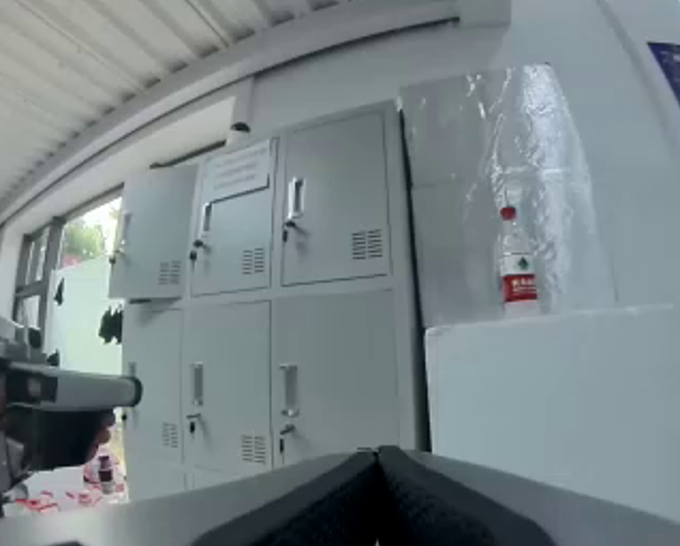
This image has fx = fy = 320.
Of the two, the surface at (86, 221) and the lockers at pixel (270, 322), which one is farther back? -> The surface at (86, 221)
